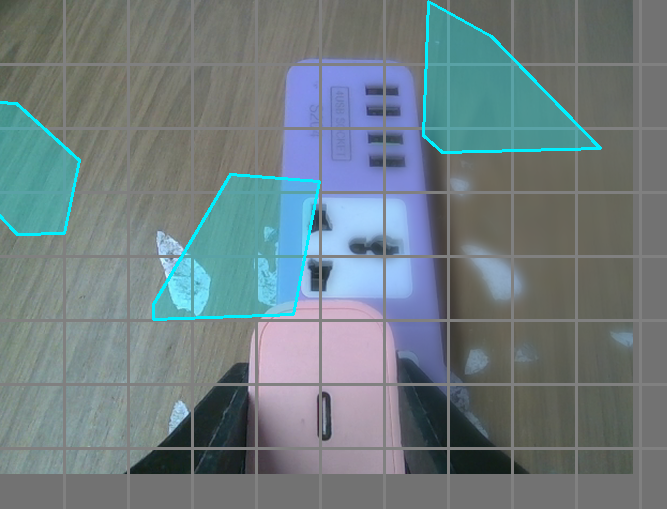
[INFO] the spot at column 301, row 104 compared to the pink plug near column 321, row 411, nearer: the pink plug near column 321, row 411
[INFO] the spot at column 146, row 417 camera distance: 138 mm
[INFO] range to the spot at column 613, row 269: 164 mm
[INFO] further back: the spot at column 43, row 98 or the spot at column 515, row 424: the spot at column 43, row 98
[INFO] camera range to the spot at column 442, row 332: 152 mm
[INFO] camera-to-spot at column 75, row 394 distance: 140 mm
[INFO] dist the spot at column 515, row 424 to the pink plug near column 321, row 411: 99 mm
